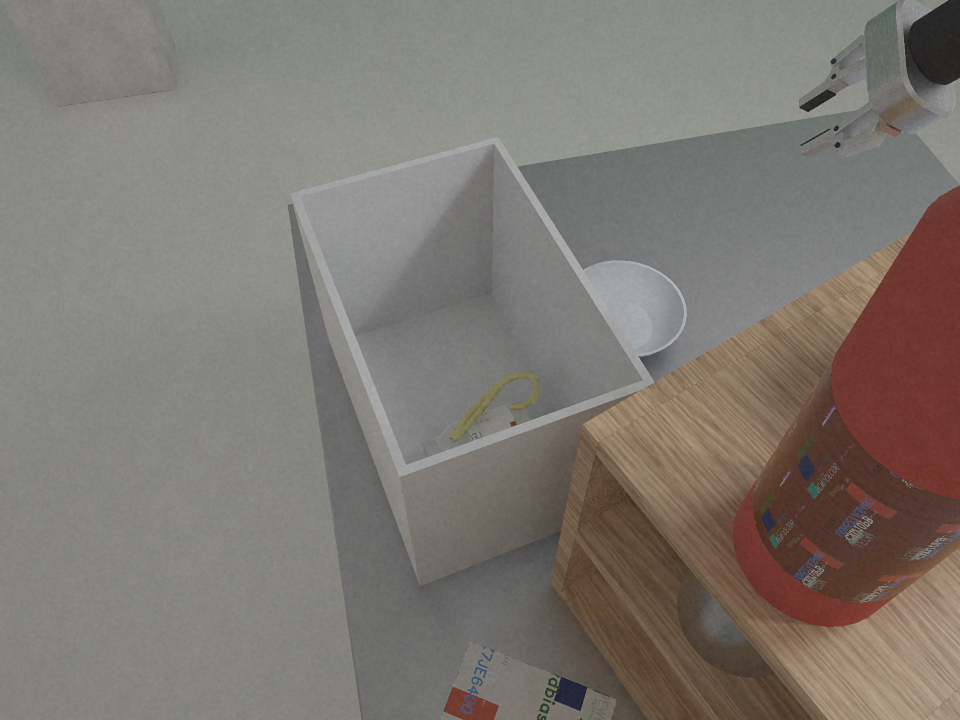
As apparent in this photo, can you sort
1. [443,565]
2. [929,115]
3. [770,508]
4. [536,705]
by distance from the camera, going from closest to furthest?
[770,508], [929,115], [536,705], [443,565]

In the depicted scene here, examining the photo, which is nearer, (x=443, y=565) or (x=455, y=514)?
(x=455, y=514)

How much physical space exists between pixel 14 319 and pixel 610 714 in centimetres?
159.0

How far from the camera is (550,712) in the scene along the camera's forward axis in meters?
0.642

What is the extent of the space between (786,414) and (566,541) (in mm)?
211

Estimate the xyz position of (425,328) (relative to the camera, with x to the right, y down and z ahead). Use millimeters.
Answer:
(-61, -35, 890)

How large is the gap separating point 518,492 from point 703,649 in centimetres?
18.4

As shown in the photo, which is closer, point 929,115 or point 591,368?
point 929,115

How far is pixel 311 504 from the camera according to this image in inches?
57.74

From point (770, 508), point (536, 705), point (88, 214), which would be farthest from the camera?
point (88, 214)

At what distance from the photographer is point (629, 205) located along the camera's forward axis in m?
1.004

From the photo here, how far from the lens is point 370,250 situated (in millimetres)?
788

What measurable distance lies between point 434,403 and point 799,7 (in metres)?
2.161

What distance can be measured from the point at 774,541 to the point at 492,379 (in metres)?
0.480

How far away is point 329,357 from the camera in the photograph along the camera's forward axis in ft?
2.857

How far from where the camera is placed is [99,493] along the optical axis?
4.856 ft

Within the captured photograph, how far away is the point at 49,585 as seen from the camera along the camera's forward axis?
138.0 cm

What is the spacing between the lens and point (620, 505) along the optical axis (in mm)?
607

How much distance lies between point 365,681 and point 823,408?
493 mm

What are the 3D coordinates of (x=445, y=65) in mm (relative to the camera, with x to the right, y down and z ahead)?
(-97, -826, 2230)

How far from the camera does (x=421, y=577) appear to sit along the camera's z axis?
2.324 ft

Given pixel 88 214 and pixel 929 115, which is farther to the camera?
pixel 88 214

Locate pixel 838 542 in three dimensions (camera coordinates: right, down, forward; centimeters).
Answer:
(15.8, 8.1, 35.1)
